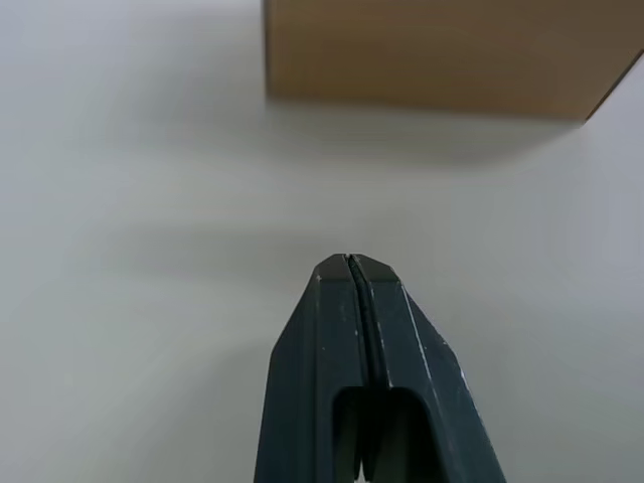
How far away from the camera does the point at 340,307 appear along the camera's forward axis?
0.218 ft

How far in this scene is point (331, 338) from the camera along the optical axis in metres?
0.061

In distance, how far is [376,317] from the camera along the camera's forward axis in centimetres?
6.5

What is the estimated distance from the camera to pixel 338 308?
66 mm

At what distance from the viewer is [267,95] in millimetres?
174

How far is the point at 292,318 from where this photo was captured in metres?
0.071

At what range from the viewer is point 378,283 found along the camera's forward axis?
0.234 feet

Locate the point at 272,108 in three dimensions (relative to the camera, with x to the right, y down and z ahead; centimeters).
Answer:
(-2.1, -5.8, 17.0)

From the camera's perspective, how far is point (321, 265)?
8.3 cm

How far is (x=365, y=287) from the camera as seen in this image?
0.233 feet
